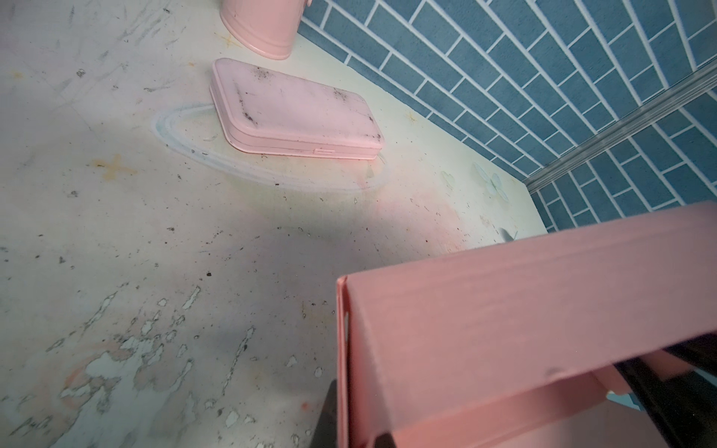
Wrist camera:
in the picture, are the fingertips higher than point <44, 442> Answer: yes
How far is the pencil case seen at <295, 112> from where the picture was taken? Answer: 0.270m
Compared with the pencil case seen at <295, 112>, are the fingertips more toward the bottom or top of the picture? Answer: bottom
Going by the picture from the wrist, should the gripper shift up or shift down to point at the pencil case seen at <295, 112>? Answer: up
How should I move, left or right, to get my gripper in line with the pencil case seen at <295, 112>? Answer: left
